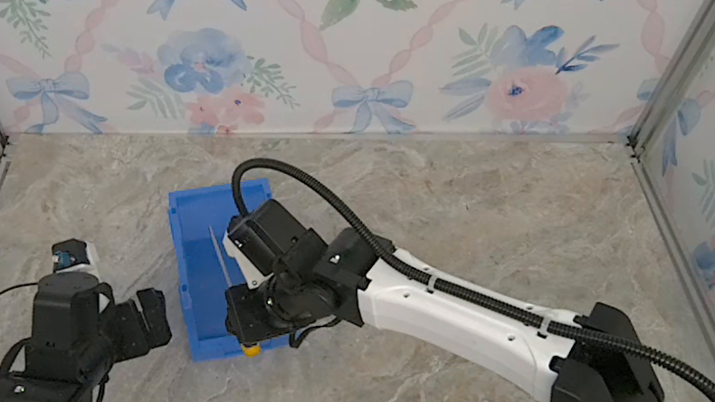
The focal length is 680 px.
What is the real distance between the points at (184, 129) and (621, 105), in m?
0.791
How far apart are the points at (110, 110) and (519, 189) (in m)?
0.730
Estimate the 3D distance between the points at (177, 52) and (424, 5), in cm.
40.6
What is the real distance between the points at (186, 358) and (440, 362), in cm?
35.6
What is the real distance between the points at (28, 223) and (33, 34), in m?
0.306
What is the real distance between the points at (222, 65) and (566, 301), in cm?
66.5
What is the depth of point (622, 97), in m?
1.195
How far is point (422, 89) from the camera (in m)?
1.190
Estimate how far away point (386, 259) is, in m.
0.596
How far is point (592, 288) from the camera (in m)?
1.028
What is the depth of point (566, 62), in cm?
114.4
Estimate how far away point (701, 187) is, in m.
1.091
